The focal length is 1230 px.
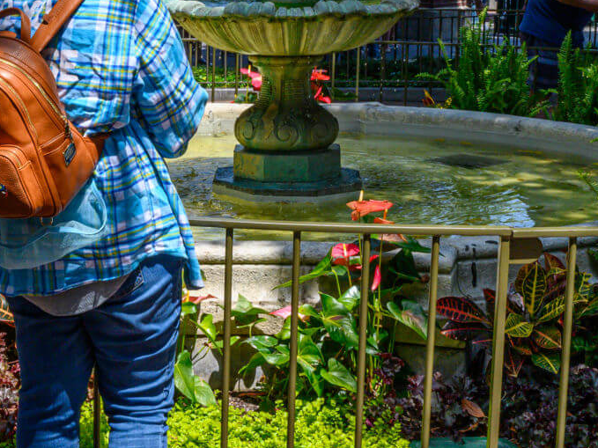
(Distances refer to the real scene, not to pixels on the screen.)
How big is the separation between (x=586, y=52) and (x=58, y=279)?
7298 mm

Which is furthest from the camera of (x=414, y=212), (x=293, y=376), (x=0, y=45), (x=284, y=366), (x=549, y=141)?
(x=549, y=141)

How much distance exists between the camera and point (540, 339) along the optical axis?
4.81m

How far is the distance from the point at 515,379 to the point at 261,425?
3.47 feet

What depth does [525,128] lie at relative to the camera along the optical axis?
28.3 ft

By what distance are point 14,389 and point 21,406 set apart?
1.33 metres

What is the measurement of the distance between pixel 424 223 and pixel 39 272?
3617mm

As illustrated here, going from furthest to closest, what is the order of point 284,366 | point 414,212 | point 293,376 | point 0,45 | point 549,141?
point 549,141 > point 414,212 > point 284,366 > point 293,376 > point 0,45

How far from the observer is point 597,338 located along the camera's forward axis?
16.9 feet

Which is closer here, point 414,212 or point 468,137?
point 414,212

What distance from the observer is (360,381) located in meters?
3.85

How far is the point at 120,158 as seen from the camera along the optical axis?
3182 millimetres

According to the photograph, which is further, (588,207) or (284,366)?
(588,207)

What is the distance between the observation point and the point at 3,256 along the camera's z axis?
3107 mm

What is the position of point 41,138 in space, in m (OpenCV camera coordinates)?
(-0.61, -0.20, 2.86)

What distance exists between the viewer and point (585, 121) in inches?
353

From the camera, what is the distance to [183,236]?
10.8 feet

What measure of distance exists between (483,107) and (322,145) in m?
3.07

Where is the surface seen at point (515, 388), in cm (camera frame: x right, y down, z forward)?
(82, 62, 486)

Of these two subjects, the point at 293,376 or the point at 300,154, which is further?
the point at 300,154

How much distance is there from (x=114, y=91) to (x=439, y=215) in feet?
12.4

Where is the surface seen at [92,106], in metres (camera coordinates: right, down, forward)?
(-0.52, -0.30, 3.08)

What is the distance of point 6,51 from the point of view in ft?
9.57
